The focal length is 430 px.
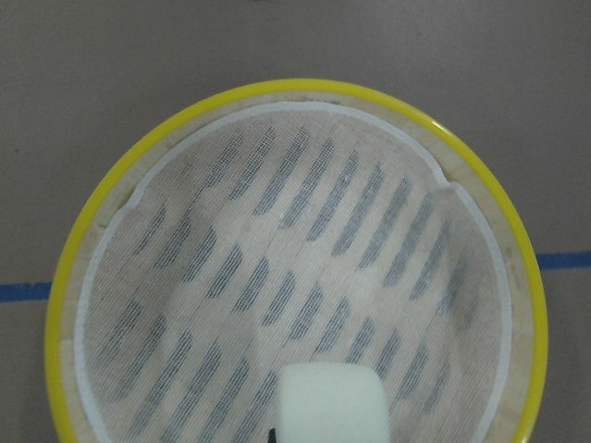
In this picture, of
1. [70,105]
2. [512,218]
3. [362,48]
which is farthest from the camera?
[362,48]

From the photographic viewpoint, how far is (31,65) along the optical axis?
0.833 ft

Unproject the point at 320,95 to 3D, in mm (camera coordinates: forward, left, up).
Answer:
(208, -12, 61)

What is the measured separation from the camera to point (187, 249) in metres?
0.219

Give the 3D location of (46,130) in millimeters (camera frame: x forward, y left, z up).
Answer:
(248, 144, 52)

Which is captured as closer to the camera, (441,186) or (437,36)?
(441,186)

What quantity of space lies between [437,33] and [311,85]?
0.128m

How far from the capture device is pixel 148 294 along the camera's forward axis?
0.697 feet

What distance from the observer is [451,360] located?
8.82 inches

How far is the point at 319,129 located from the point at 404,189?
0.056 metres

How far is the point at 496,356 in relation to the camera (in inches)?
8.47

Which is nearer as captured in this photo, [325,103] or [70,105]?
[325,103]

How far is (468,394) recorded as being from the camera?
21.7cm

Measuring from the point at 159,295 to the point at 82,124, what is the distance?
0.377ft

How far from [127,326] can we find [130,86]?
0.141 metres

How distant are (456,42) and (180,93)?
17.9 cm

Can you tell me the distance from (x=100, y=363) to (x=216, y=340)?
0.177ft

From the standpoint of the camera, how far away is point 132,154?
0.190 meters

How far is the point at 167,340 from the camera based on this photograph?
213mm

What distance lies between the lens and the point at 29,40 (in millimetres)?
256

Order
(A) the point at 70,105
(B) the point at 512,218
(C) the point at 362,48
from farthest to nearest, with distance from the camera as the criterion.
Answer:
(C) the point at 362,48 → (A) the point at 70,105 → (B) the point at 512,218

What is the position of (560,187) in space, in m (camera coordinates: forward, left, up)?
(0.266, -0.164, 0.021)

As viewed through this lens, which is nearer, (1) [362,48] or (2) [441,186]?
(2) [441,186]
